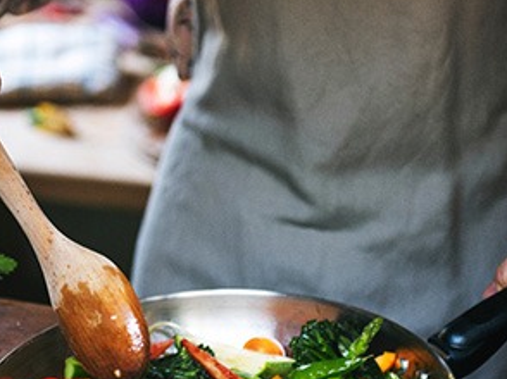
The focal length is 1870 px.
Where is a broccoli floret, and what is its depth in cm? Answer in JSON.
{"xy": [176, 374], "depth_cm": 115.4}
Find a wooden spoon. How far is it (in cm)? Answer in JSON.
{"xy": [71, 276], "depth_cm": 114.1}
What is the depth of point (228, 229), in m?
1.503
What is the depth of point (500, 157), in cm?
143.1
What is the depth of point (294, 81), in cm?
142.3
